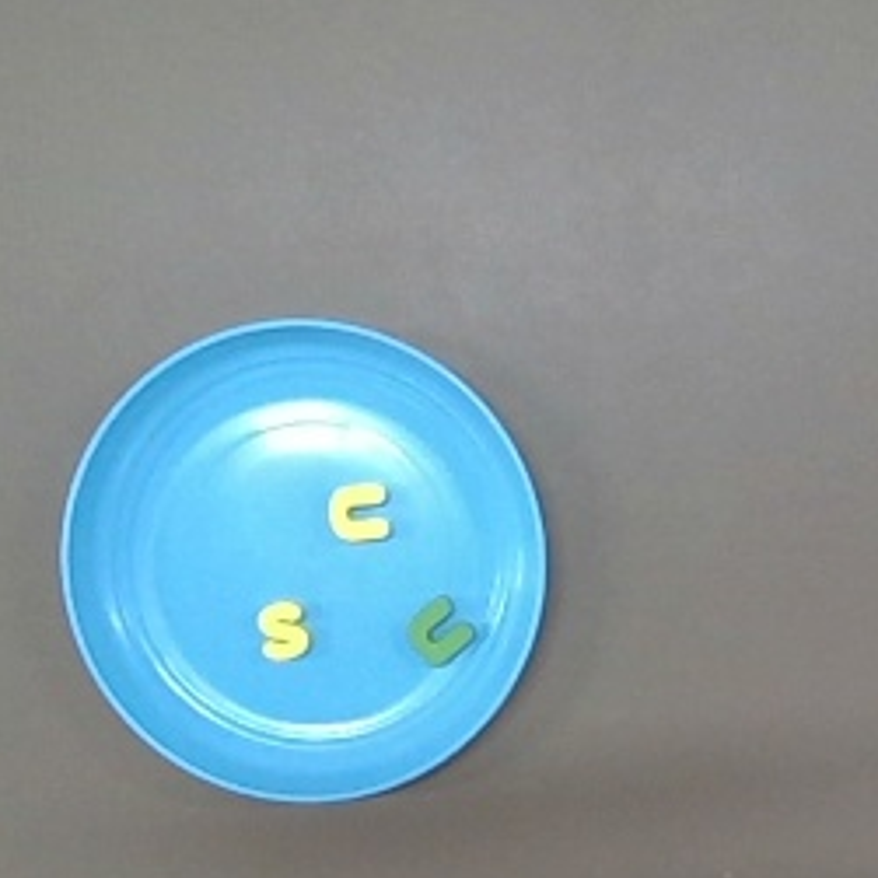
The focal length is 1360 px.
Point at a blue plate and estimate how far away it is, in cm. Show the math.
Location: (302, 515)
Endpoints: (64, 559), (543, 559)
Size in the image = 543 - 64 = 479 px
Real size: about 19.6 cm
Depth = focal length * real size / size in the image = 1360 * 19.6 / 479 = 55.6 cm
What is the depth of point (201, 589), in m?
0.571
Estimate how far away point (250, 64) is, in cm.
55.5
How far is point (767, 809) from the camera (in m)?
0.588
